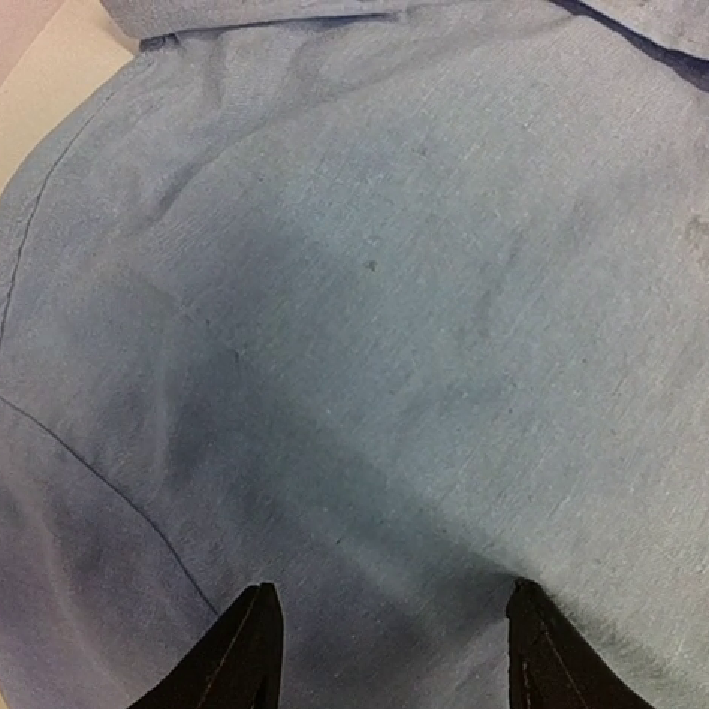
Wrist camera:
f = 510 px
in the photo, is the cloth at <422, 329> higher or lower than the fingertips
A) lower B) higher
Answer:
B)
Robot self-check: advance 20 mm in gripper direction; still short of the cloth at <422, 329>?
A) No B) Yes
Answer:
B)
